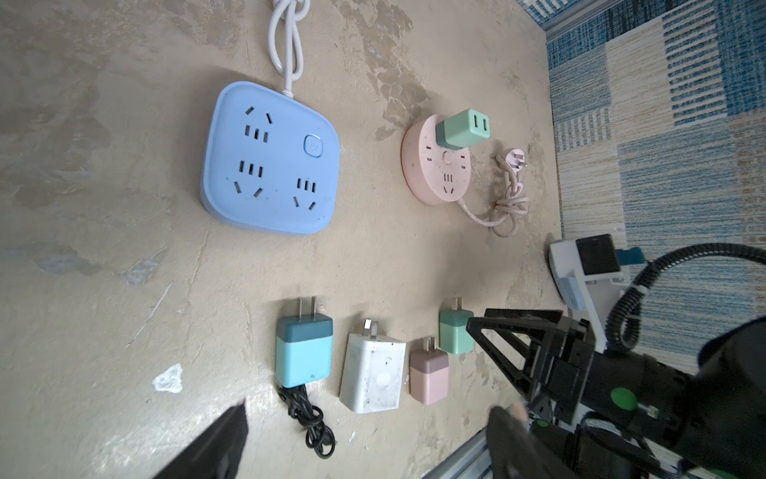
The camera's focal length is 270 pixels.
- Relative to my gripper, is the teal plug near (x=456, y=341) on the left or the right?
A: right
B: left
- A
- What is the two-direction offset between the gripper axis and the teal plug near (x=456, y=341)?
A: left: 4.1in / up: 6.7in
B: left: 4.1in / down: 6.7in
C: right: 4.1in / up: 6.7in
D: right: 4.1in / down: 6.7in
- D
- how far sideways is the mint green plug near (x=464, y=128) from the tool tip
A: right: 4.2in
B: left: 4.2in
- A
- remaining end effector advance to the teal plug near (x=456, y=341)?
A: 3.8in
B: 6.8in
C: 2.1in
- B
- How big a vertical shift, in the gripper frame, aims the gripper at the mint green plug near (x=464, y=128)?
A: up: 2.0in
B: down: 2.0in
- A
